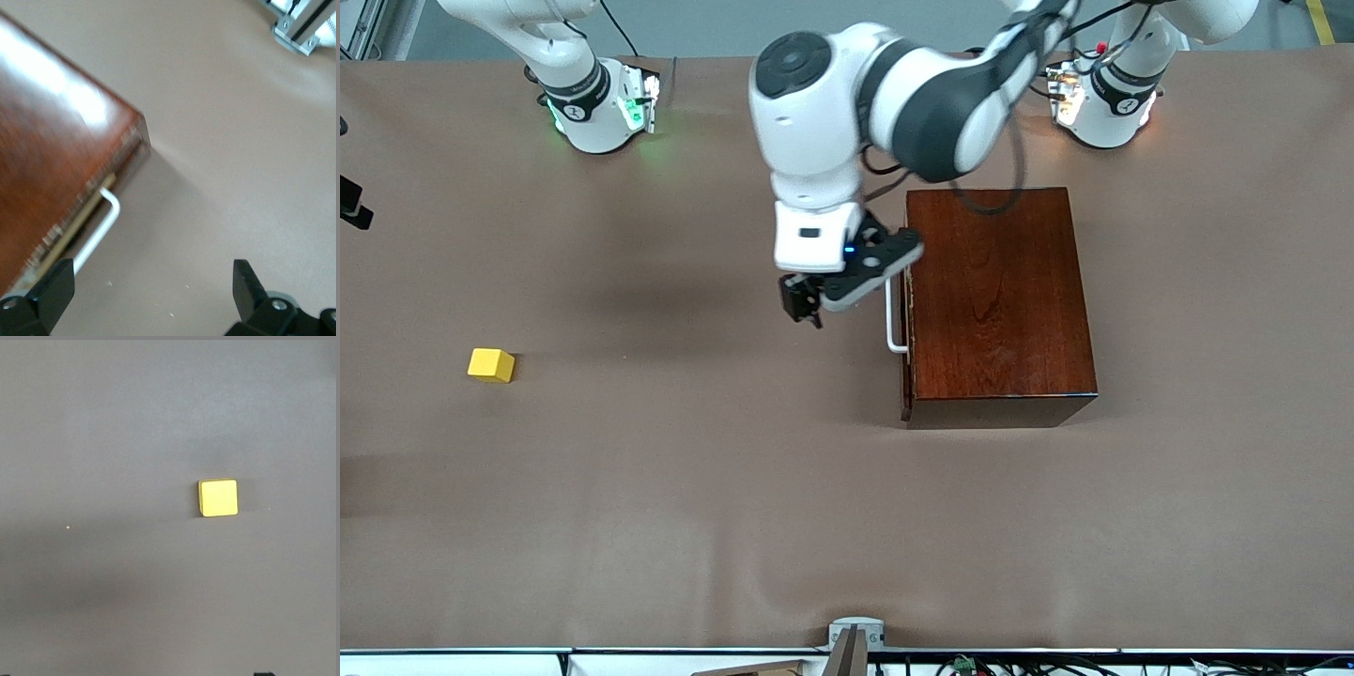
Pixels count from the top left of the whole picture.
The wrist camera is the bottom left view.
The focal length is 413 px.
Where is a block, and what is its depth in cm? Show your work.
Pixel: (219, 499)
Endpoints: (198, 498), (237, 498)
Apparent size = 237 - 198 = 39 px
Physical size ≈ 5.6 cm
Depth = focal length · physical size / apparent size = 413 · 5.6 / 39 = 59.3 cm
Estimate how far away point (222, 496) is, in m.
0.58
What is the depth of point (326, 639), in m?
0.68
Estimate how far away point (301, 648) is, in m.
0.68
